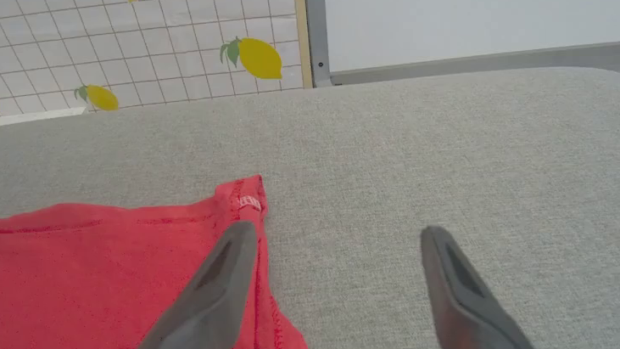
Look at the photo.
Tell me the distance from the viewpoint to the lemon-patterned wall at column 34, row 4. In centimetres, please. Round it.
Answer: 78 cm or so.
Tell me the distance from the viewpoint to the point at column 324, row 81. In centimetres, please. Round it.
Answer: 108 cm or so.
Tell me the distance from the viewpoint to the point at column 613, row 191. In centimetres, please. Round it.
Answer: 25 cm or so.
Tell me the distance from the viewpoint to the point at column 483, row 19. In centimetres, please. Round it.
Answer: 106 cm or so.
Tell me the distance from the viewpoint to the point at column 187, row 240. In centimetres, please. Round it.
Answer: 23 cm or so.
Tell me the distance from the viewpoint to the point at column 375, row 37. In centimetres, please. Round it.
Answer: 106 cm or so.
